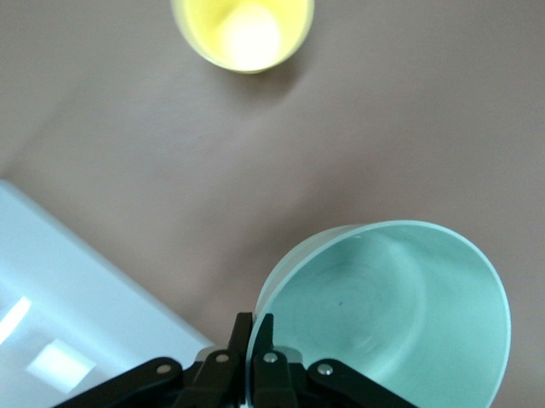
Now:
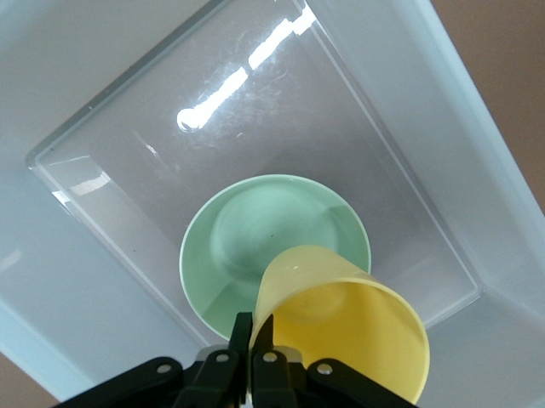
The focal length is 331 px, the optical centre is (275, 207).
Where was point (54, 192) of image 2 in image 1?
out of view
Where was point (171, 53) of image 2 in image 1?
out of view
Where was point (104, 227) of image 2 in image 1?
out of view
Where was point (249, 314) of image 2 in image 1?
on the gripper
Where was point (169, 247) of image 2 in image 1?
out of view
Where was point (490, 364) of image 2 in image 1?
out of view
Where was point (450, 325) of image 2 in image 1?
out of view
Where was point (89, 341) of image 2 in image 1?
out of view
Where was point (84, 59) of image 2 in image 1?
out of view
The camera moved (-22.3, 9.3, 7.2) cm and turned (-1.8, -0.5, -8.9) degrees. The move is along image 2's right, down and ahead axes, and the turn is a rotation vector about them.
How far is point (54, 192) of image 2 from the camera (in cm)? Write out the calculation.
Match in image 1: out of view, so can't triangulate
Depth ~ 23.6 cm
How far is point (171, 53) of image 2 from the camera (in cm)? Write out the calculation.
Match in image 1: out of view, so can't triangulate
Depth ~ 21.6 cm
